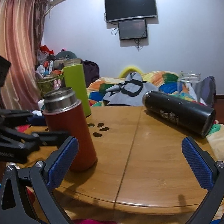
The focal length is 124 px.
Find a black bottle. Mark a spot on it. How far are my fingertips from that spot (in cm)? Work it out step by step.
Where the fingertips would meet: at (129, 137), depth: about 12.9 cm
Black bottle: at (179, 114), depth: about 25.1 cm
Forward = object depth - fingertip depth = 25.1 - 12.9 = 12.2 cm
Right of the fingertips: about 10.7 cm
Down from the fingertips: about -1.4 cm
Distance = sqrt(forward^2 + right^2 + down^2) = sqrt(12.2^2 + 10.7^2 + (-1.4)^2) = 16.3 cm
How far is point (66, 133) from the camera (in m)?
0.134
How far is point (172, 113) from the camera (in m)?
0.267
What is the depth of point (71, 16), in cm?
154.4
